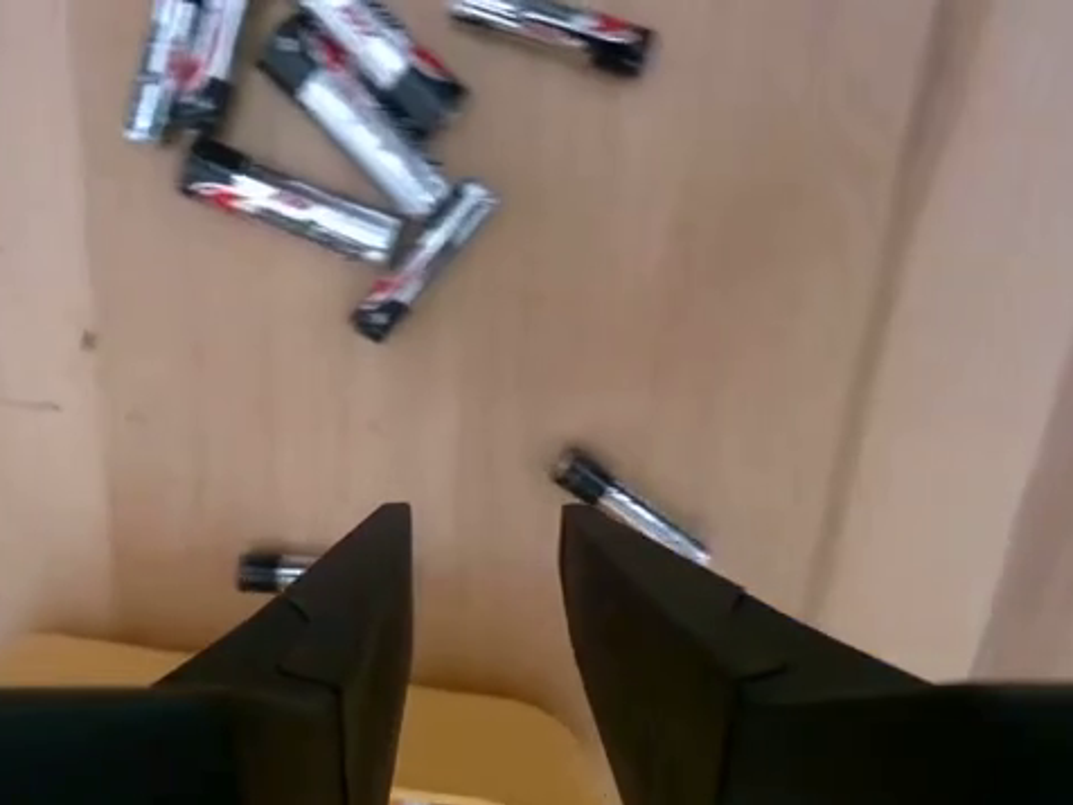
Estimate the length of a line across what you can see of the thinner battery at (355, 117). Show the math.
True size ≈ 1.2 cm
Endpoints: (335, 138), (375, 99)
Size in pixels = √((375 − 335)² + (138 − 99)²) = 56 px
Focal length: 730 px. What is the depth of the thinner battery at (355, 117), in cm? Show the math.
Depth = focal length × true size ÷ size in pixels = 730 × 1.2 ÷ 56 = 15.6 cm
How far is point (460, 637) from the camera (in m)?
0.198
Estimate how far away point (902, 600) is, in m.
0.186
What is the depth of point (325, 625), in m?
0.068
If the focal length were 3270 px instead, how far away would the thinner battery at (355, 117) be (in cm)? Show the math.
Depth = focal length × true size ÷ size in pixels = 3270 × 1.2 ÷ 56 = 70.1 cm
